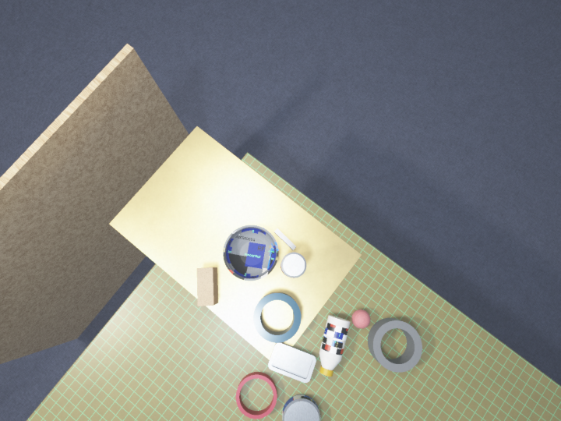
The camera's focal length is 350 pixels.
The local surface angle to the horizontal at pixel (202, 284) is 0°.
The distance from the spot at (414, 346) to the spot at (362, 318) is 127 mm.
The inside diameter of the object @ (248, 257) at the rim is 121 mm.
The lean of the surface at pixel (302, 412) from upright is 90°.
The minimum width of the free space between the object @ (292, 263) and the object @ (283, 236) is 11 mm.
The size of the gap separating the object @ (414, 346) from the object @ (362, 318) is 15 mm.
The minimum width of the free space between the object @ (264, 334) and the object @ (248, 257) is 39 mm.
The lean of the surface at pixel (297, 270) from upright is 89°.
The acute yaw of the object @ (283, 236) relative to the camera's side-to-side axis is 44°.
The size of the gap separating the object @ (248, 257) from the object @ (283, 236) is 14 mm.
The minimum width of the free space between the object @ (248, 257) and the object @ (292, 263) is 9 mm.
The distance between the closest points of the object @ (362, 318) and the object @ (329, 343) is 6 mm.
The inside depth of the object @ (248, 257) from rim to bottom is 39 mm.
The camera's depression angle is 80°.
